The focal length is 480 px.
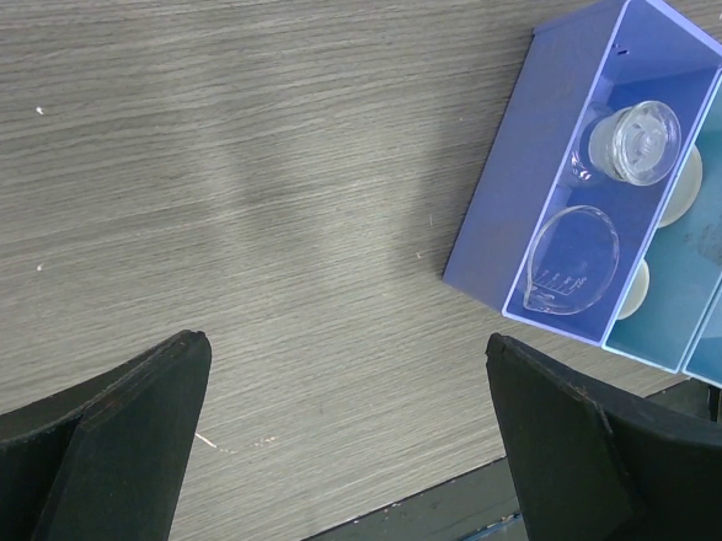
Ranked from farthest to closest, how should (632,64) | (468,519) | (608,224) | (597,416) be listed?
(468,519) → (632,64) → (608,224) → (597,416)

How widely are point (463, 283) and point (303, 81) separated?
143 mm

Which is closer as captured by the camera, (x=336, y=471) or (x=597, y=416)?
(x=597, y=416)

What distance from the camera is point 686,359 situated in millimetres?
297

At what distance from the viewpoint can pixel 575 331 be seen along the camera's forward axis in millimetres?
266

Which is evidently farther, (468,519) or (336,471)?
(468,519)

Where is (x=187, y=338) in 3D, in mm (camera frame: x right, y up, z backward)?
(-48, -19, -132)

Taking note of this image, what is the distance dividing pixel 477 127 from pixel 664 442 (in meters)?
0.257

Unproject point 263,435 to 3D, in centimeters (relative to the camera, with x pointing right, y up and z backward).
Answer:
(-5.9, -10.1, -29.2)

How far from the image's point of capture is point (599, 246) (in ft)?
0.881

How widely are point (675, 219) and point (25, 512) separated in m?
0.371

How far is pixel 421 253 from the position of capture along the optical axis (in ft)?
0.990

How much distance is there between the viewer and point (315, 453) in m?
0.307

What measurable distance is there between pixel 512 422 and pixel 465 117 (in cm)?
21.3

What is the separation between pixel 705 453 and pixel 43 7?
10.69 inches

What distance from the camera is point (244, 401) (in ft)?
0.926

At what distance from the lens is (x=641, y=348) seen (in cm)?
31.4

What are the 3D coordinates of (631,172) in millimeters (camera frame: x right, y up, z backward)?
(125, 45, -224)

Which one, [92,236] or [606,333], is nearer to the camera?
[92,236]

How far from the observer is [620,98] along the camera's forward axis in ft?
1.010

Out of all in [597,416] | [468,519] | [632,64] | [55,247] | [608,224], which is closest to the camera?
[597,416]

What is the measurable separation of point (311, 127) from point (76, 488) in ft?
0.712

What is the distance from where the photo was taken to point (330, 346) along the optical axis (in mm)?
294
